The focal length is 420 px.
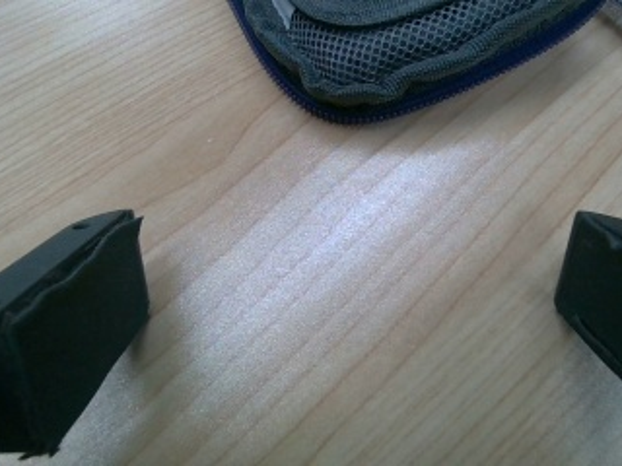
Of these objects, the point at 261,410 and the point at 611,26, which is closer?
the point at 261,410

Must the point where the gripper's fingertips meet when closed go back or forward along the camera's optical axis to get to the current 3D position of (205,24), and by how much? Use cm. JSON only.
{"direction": "forward", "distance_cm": 2.0}

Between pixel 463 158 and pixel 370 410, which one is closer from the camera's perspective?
pixel 370 410

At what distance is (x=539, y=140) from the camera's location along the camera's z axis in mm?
113

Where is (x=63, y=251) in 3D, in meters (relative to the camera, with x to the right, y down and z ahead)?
(-0.039, 0.003, 0.068)

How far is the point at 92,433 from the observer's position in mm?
88

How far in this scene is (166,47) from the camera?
0.13 metres

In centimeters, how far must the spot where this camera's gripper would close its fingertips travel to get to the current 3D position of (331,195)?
1.5

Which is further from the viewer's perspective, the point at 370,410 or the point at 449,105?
the point at 449,105

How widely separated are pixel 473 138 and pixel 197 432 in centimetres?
9.9

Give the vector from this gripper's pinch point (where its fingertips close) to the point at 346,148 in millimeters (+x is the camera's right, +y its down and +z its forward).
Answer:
(-4, -25, 2)

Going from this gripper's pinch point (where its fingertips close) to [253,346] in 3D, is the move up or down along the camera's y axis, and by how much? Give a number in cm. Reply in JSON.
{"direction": "down", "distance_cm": 2.3}

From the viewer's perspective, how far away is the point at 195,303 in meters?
0.10

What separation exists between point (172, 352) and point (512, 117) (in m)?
0.11

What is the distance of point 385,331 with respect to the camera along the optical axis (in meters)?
0.09

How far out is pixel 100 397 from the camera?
0.298 feet

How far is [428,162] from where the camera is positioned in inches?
4.36

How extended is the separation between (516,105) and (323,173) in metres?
0.06

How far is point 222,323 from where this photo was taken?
9.6 cm

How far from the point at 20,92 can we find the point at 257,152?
0.07 m

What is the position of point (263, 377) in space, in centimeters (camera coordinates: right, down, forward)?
(-1.0, 3.1, 9.1)

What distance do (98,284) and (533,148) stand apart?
0.356 ft

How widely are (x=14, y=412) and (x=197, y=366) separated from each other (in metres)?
0.04

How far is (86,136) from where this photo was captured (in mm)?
116

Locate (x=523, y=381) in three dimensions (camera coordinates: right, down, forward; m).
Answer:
(0.046, 0.032, 0.090)
